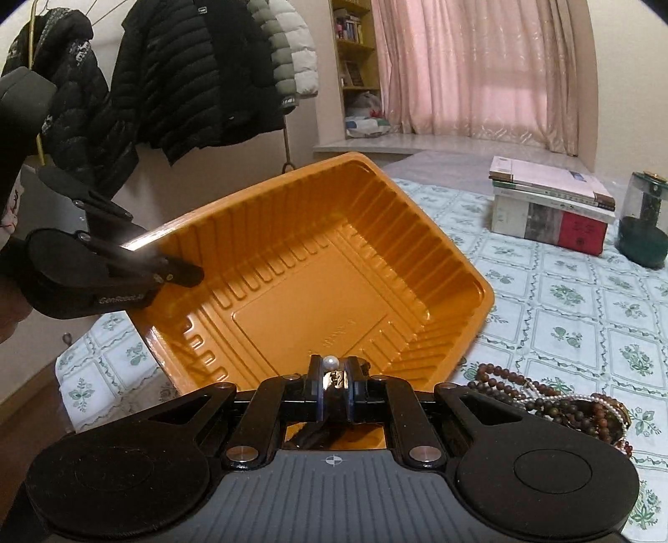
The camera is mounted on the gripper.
(1) What margin of depth does pixel (373, 117) have over pixel (325, 317)? Answer in a sentence.
Solution: My estimate is 160.1 centimeters.
(2) Which would the camera see as farther away: pixel (454, 230) or pixel (212, 399)? Answer in a sentence.
Solution: My answer is pixel (454, 230).
(3) Determine whether pixel (201, 98) is positioned at a distance of less than 110 centimeters from the camera. Yes or no?
Solution: Yes.
(4) is the camera less than 50 centimeters away from pixel (269, 331)
Yes or no?
Solution: Yes.
(5) Determine whether pixel (539, 405) is located at a distance greater than 30 centimeters from the camera. Yes or no?
Solution: No.
